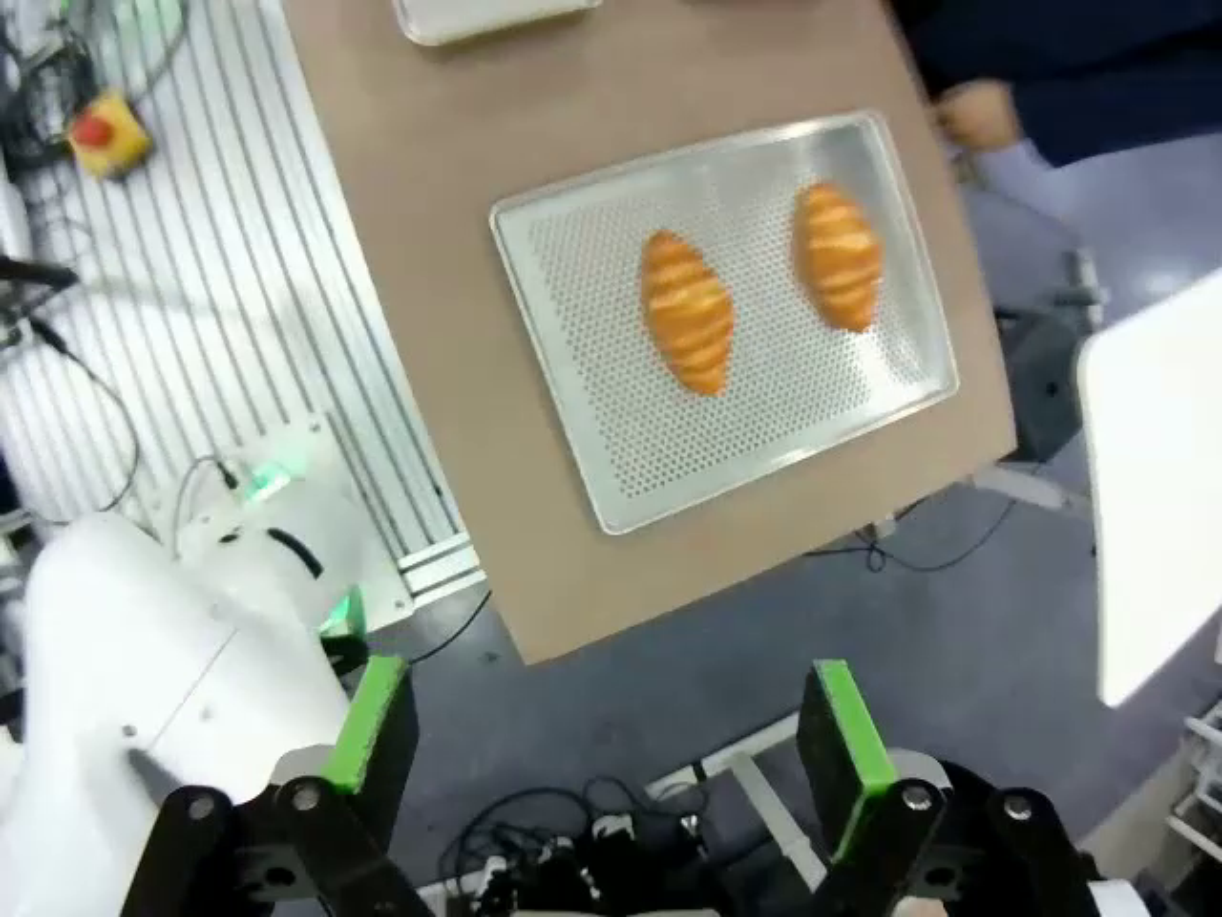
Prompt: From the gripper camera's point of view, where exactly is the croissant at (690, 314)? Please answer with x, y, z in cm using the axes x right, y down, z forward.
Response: (6.4, -13.1, 56.0)

